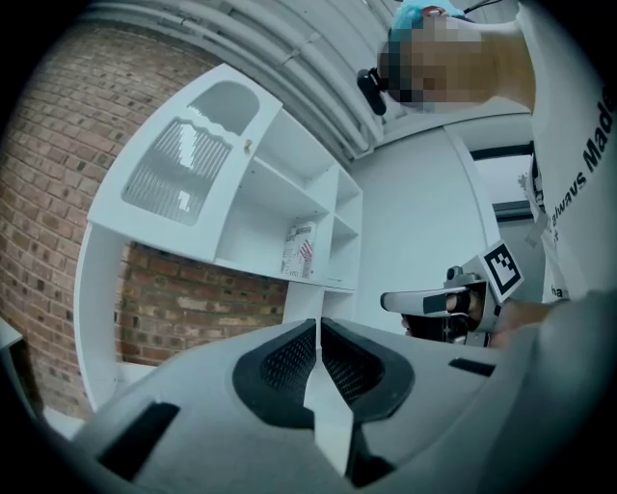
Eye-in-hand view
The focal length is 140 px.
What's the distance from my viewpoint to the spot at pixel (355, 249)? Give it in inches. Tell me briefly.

Roughly 32.6 inches.

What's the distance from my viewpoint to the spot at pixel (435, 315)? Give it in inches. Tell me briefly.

Roughly 4.8 inches.

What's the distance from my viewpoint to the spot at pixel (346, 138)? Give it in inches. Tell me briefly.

Roughly 45.1 inches.

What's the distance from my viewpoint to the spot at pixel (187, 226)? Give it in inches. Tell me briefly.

Roughly 9.6 inches.

